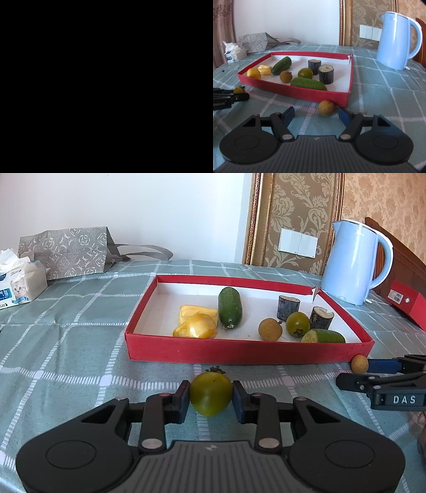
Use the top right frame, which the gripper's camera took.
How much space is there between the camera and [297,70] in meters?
0.29

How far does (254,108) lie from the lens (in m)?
0.17

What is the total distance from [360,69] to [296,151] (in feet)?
1.02

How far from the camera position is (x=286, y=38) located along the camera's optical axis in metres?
0.61

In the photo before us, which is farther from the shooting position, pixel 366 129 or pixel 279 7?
pixel 279 7

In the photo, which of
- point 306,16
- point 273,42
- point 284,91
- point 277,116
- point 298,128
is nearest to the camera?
point 277,116

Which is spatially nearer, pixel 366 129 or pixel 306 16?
pixel 366 129

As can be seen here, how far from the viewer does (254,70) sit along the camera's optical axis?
227 mm

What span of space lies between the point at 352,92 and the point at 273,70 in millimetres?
212

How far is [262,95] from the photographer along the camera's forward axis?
0.682 feet

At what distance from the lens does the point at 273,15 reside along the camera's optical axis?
66.6 centimetres

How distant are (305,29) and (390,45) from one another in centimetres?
62.2

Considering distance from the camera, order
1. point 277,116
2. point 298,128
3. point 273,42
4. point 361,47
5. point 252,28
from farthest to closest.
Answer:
point 252,28 → point 273,42 → point 361,47 → point 298,128 → point 277,116

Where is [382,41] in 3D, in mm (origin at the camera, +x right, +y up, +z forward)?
(279, 182, 323)

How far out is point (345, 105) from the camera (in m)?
0.17

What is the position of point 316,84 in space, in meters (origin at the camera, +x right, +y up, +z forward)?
(0.000, 0.000, 0.181)

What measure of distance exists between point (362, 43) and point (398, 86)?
458 mm

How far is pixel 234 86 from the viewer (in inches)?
9.32

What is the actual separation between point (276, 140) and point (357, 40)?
2.236 ft

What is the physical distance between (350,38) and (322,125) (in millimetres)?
597

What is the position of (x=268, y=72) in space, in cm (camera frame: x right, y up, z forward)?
(-14.1, 3.7, 27.0)

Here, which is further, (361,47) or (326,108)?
(361,47)

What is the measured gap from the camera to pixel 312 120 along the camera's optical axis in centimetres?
15.6
